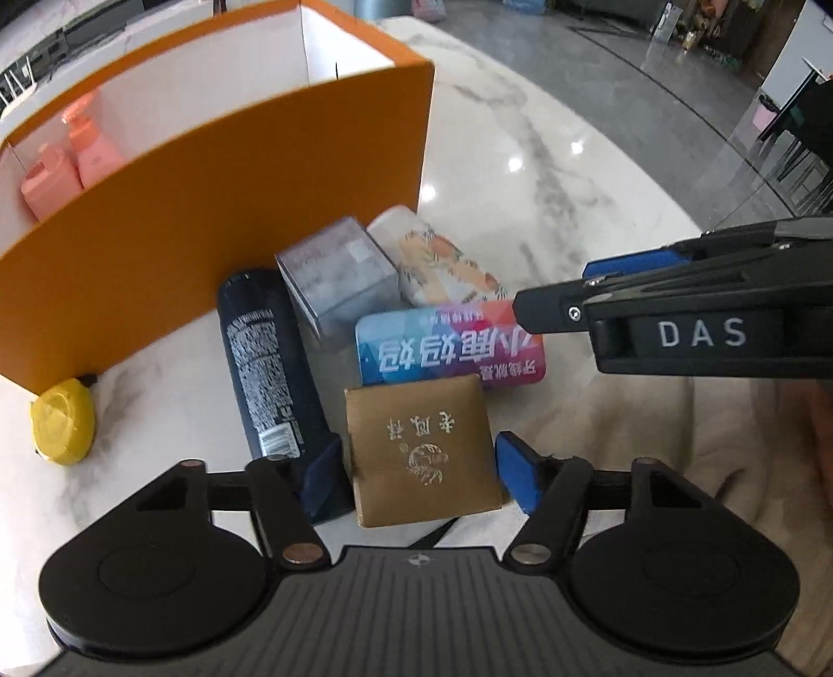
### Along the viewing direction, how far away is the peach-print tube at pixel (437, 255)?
19.4 centimetres

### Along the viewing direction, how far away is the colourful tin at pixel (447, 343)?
15.6 centimetres

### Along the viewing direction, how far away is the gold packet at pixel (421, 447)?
13.5 centimetres

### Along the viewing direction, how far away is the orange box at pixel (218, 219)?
14.7 centimetres

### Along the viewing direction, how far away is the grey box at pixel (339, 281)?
16.5 centimetres

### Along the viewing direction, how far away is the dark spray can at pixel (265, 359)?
15.8 centimetres

